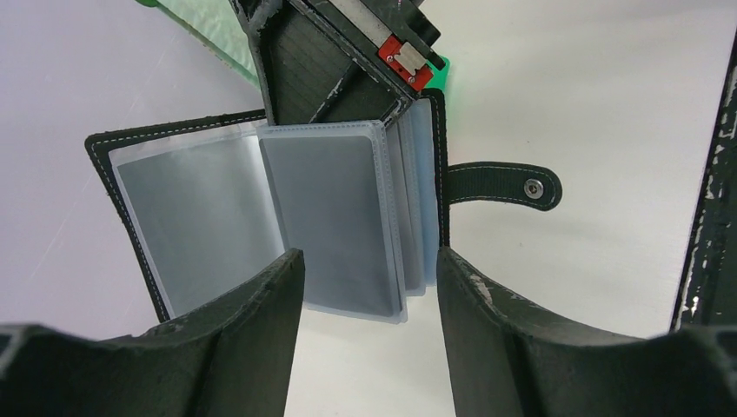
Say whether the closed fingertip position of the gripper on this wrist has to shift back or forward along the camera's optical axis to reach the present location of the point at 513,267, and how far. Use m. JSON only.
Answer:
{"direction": "forward", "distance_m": 0.269}

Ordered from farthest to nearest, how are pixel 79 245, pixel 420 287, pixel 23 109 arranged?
1. pixel 79 245
2. pixel 23 109
3. pixel 420 287

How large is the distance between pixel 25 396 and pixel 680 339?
60 mm

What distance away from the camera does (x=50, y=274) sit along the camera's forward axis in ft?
1.880

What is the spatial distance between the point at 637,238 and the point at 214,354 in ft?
1.360

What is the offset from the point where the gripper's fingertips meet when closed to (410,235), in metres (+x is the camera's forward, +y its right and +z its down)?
(0.016, 0.018, -0.007)

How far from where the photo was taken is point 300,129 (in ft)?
0.486

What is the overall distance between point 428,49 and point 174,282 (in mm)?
139

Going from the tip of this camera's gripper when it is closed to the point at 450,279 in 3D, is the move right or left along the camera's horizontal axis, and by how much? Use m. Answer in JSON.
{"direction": "right", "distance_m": 0.026}

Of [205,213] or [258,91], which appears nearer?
[205,213]

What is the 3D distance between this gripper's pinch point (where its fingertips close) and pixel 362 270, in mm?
12

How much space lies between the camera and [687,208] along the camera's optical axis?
0.352 metres

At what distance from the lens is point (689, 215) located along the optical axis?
1.145ft

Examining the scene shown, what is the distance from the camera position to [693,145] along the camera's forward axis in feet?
1.214

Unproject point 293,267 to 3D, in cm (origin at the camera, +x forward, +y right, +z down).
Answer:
(12.4, -2.7, 1.9)

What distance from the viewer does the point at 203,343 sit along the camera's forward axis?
0.063 meters

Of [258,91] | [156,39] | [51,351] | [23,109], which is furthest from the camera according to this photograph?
[258,91]

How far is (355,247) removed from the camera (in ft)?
0.510

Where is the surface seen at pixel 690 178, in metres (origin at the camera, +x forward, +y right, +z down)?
(0.360, 0.306, -0.030)

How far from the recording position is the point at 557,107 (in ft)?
1.522

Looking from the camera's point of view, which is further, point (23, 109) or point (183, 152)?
point (23, 109)

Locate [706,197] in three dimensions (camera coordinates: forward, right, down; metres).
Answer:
(0.347, 0.309, -0.011)

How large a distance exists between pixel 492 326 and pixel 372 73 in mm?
94

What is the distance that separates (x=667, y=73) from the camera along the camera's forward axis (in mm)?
409

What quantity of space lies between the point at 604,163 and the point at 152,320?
769 mm

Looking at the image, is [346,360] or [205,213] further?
[346,360]

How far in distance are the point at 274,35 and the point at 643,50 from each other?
473 mm
